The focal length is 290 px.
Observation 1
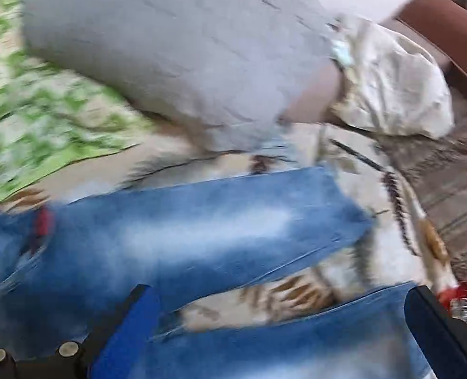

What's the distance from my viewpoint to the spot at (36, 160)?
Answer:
32.9 centimeters
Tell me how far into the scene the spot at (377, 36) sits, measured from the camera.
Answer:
64.1 centimeters
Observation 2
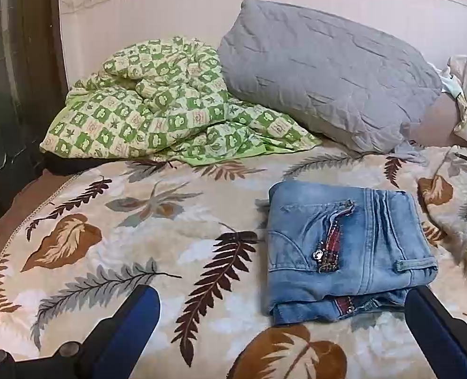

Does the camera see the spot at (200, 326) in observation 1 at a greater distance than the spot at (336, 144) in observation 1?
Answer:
no
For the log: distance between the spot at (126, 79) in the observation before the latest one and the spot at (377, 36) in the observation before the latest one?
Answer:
65.2 centimeters
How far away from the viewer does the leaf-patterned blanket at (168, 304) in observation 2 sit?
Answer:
32.8 centimeters
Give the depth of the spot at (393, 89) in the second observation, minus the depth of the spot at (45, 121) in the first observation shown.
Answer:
25.9 centimeters
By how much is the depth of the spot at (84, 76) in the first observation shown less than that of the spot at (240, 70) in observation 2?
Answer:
33.6 centimeters
